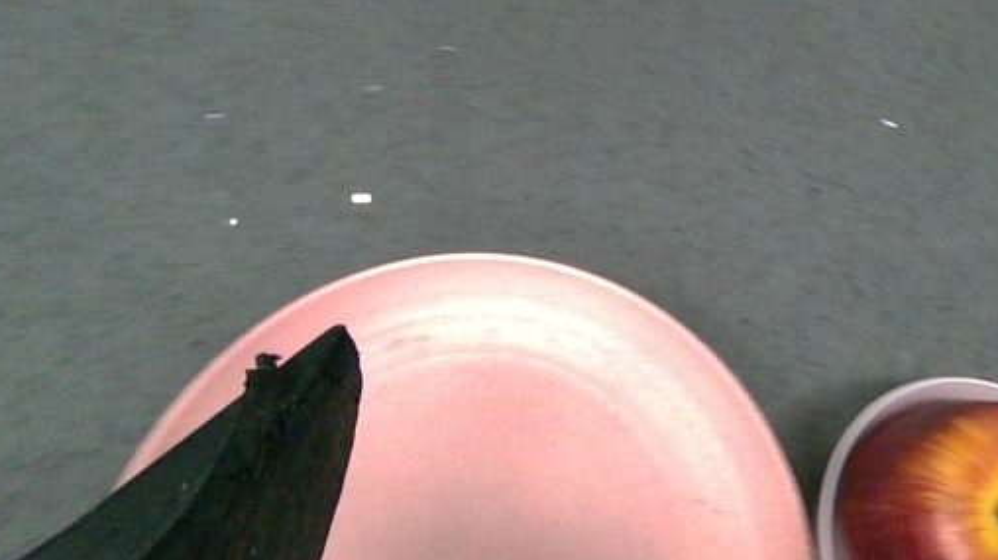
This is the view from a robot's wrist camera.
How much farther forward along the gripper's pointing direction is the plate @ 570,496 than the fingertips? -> Roughly 11.5 cm.
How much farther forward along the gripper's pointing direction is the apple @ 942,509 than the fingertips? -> Roughly 7.8 cm.
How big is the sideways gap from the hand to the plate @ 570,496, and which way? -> About 2.3 cm to the left, I think.
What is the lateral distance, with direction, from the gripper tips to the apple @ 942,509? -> From here, 9.1 cm to the right.
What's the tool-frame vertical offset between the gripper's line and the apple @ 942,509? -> Go 12.7 cm down.
